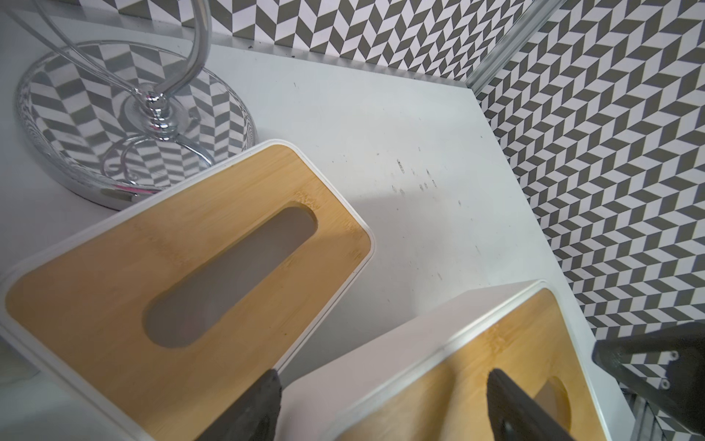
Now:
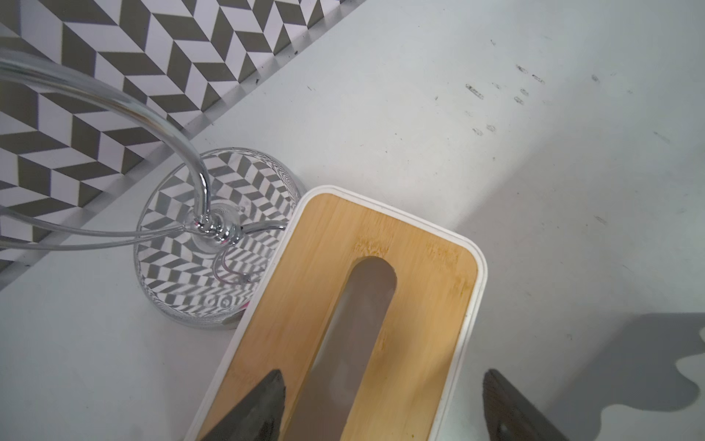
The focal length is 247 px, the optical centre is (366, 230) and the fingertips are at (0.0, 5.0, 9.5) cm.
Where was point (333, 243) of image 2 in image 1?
[281, 181]
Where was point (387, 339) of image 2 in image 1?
[294, 261]
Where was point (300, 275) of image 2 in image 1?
[243, 185]
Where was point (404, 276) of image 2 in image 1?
[323, 229]
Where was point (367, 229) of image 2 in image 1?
[309, 187]
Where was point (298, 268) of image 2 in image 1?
[244, 180]
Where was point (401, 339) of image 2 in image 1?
[304, 266]
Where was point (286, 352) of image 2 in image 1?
[202, 232]
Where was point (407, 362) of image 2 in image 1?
[301, 283]
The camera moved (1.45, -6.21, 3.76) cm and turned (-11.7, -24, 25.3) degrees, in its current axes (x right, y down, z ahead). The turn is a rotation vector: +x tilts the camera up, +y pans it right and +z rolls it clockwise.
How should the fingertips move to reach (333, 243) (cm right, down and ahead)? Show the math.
In image 1: (281, 181)
Lens distortion: small
With the camera's turn undone = (281, 181) rotated by (11.7, 24, -25.3) degrees = (360, 151)
Disparity in y = 151 - 243 = -92 px
Pixels from centre = 151 - 230 = -79 px
Depth = (focal length · move down - pixels from centre · move ahead) / disparity = (247 · (-6.21) - (-79) · 3.76) / (-92) = (-1533.87 - (-297.04)) / (-92) = -1236.83 / (-92) = 13.4 cm
Right of the camera = (x - centre x) · depth / focal length = (333 - 366) · 13.4 / 247 = -1.8 cm
Down from the camera = (y - centre y) · depth / focal length = (243 - 230) · 13.4 / 247 = 0.7 cm
Offset = (right, down, depth) - fingertips = (-1.8, 0.7, 13.4) - (0.0, 5.0, 9.5) = (-1.8, -4.3, 3.9) cm
Would closing now pinch that exact spot? no
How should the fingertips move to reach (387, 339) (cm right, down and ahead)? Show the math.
In image 1: (294, 261)
Lens distortion: small
With the camera's turn undone = (294, 261) rotated by (11.7, 24, -25.3) degrees = (405, 216)
Disparity in y = 216 - 339 = -123 px
Pixels from centre = 216 - 230 = -14 px
Depth = (focal length · move down - pixels from centre · move ahead) / disparity = (247 · (-6.21) - (-14) · 3.76) / (-123) = (-1533.87 - (-52.64)) / (-123) = -1481.23 / (-123) = 12.0 cm
Right of the camera ≈ 1.0 cm
Down from the camera ≈ 4.9 cm
Offset = (right, down, depth) - fingertips = (1.0, 4.9, 12.0) - (0.0, 5.0, 9.5) = (1.0, -0.1, 2.5) cm
Would closing now pinch that exact spot? no
